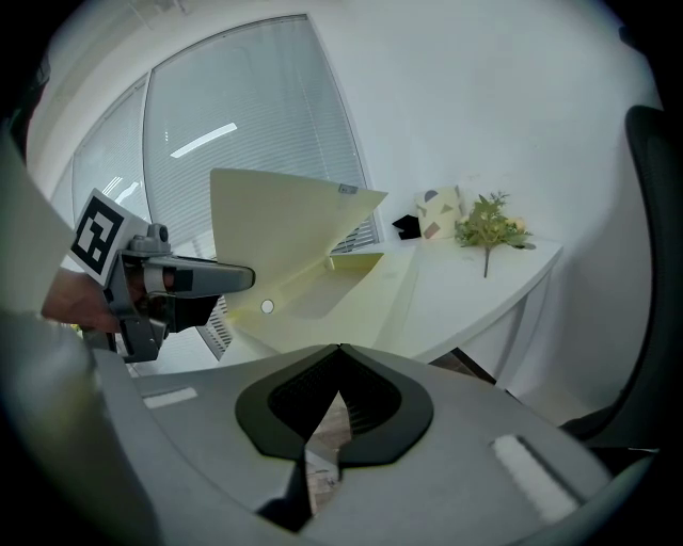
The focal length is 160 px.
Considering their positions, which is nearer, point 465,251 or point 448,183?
point 465,251

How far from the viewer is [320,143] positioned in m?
0.62

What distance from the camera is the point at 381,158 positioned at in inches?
25.22

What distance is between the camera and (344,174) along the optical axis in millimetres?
672

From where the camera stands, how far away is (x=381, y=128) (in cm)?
59.9

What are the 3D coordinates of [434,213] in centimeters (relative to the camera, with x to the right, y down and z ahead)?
(33.4, -19.7, 52.3)

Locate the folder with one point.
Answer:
(311, 229)

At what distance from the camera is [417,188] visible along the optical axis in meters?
0.70

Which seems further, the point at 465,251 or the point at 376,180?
the point at 376,180

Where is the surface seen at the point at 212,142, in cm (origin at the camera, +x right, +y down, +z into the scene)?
(-60.6, -58.9, 51.3)

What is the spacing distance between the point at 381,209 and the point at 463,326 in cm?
63.6

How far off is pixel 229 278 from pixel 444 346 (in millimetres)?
239

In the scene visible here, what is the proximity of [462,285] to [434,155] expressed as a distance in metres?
0.63

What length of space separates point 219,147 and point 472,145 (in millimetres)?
1032

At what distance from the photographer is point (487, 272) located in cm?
25.1

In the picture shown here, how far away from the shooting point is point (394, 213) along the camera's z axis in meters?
0.71

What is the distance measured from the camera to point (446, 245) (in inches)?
18.07
